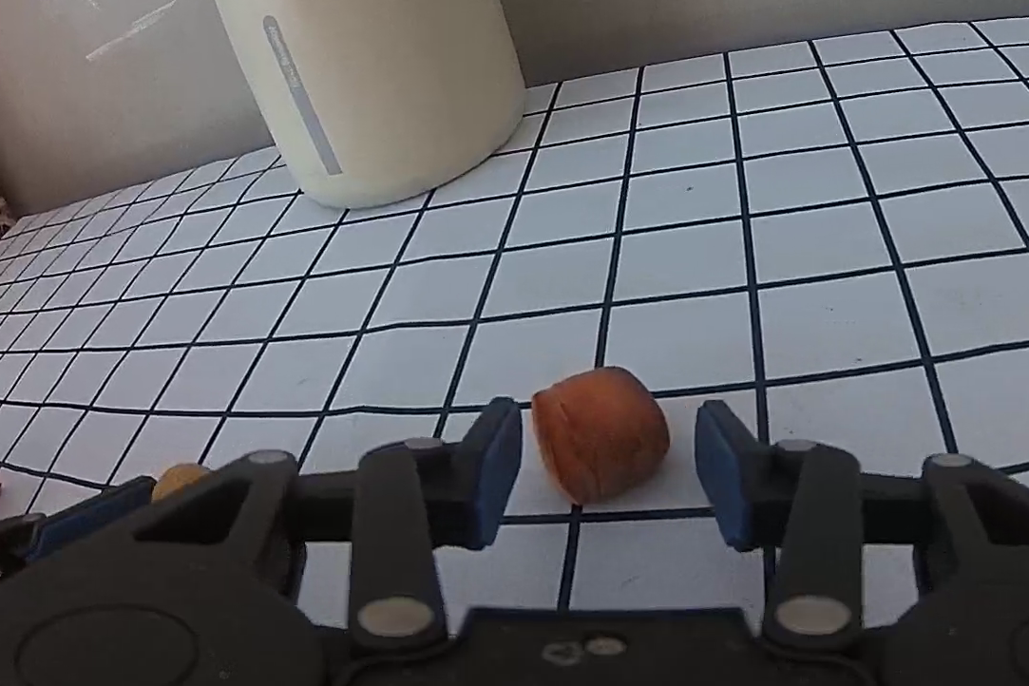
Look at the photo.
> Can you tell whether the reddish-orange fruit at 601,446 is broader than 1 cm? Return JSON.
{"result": true}
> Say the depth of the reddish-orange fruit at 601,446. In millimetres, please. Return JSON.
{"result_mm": 156}
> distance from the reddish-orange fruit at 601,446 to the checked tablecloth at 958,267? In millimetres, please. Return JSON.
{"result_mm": 125}
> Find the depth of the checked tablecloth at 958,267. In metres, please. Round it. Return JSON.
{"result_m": 0.20}
